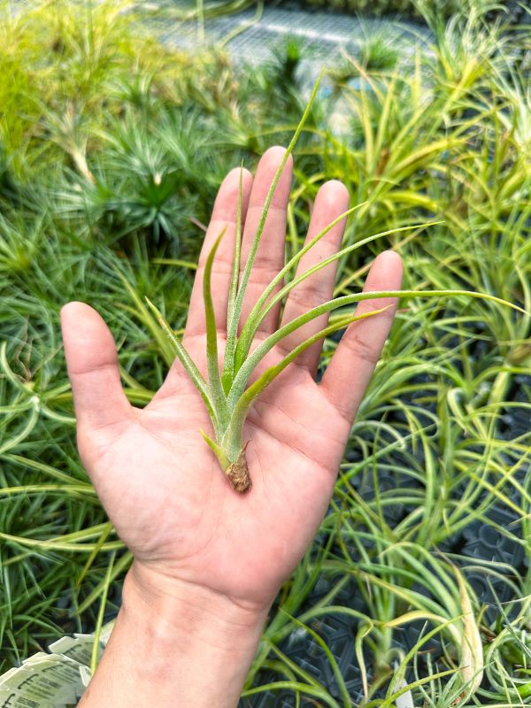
Figure out whether point x=346, y=598 or the air plant leaf near x=470, y=642 is nearer the camera. Answer in JSON.
Answer: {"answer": "air plant leaf near x=470, y=642"}
Figure out whether point x=200, y=470 or point x=504, y=334 is nearer the camera. Answer in JSON.
Answer: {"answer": "point x=200, y=470"}
Report the point-to-point distance between the air plant leaf near x=470, y=642 and point x=200, y=470. (in inches) Answer in JSON.
Answer: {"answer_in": 9}
Estimate how far from the lens point x=271, y=514 is. (in inches) Answer in JSON.
Answer: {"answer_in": 20}
Point x=504, y=334 from point x=346, y=598, distance? (in inches) Answer in JSON.
Answer: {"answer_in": 11}
